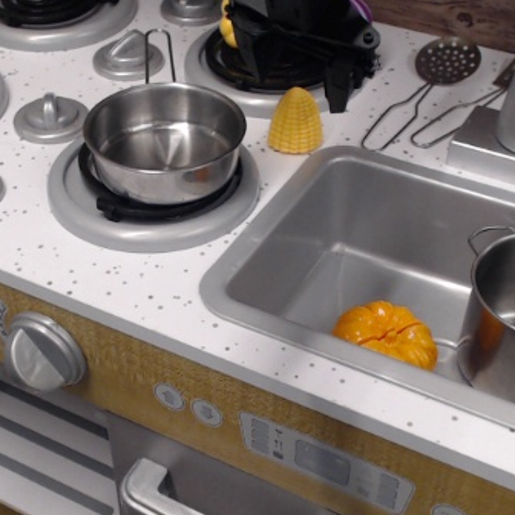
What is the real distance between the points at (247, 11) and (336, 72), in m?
0.067
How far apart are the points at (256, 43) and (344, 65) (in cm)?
7.0
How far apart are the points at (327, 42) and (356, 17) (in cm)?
2.5
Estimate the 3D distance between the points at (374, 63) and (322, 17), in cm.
4.0
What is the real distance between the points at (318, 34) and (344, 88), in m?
0.037
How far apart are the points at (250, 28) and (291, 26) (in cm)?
3.8
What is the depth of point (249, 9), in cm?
55.4
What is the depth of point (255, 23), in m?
0.560
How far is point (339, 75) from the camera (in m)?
0.539
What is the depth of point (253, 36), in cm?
56.7
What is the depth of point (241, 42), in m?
0.571
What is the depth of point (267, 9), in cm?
53.0
